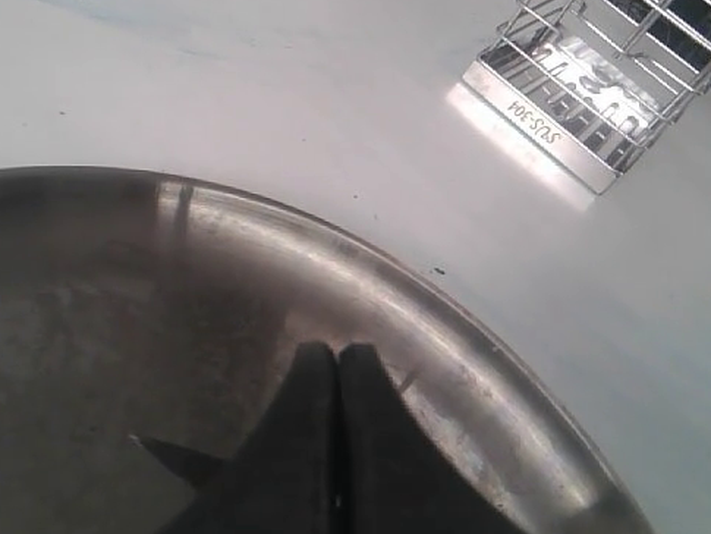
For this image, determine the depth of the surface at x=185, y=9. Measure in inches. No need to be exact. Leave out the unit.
12

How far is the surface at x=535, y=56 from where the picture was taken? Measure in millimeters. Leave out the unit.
472

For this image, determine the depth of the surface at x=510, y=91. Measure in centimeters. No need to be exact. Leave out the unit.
39

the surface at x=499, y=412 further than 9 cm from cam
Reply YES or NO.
YES

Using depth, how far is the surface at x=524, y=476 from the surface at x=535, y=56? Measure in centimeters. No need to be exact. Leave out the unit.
33

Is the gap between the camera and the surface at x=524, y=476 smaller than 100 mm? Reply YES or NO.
NO

